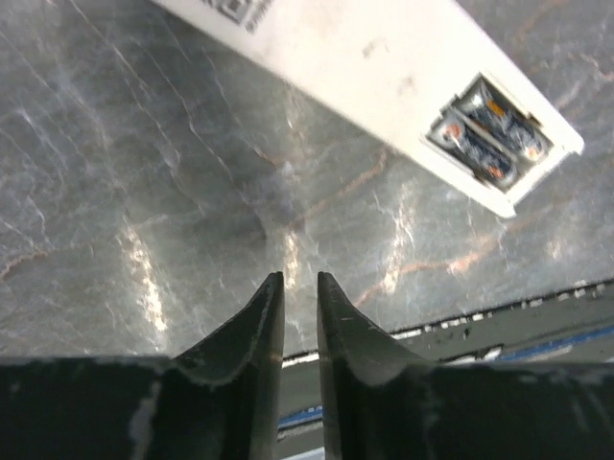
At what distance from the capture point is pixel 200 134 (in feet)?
0.382

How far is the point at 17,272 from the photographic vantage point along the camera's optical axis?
5.05 inches

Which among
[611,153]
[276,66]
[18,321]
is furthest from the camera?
[611,153]

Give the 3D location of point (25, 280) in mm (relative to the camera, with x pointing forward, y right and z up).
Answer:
(131, -90, -16)

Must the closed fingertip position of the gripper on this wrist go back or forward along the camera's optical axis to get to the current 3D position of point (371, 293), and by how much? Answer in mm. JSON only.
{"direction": "forward", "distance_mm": 42}

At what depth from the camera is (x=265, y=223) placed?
14.4 centimetres

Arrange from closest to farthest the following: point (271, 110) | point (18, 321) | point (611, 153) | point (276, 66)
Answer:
1. point (276, 66)
2. point (271, 110)
3. point (18, 321)
4. point (611, 153)

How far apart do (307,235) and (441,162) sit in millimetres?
55

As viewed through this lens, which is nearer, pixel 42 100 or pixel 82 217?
pixel 42 100

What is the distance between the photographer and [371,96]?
100 millimetres

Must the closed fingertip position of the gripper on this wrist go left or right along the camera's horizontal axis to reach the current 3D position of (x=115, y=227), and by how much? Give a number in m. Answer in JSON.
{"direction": "left", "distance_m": 0.057}

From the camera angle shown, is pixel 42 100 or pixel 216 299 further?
pixel 216 299

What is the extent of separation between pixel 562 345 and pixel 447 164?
0.810 feet

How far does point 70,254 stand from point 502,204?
14.4cm

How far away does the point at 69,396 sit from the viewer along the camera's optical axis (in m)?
0.033

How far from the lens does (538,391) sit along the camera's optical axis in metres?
0.033

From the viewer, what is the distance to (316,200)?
145 millimetres

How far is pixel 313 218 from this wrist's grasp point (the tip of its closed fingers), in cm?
2.4

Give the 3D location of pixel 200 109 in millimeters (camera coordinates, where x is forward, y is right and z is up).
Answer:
(112, -29, 33)

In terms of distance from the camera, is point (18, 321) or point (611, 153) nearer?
point (18, 321)

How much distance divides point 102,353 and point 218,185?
9.0cm

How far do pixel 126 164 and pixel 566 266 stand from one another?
22.9 cm

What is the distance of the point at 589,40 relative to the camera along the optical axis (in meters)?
0.135

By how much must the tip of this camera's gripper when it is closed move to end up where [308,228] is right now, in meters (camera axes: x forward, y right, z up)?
(0.003, 0.003, 0.020)

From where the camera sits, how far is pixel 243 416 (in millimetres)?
64

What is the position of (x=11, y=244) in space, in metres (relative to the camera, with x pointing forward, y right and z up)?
(0.121, -0.087, -0.004)

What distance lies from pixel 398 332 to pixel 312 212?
4.18 inches
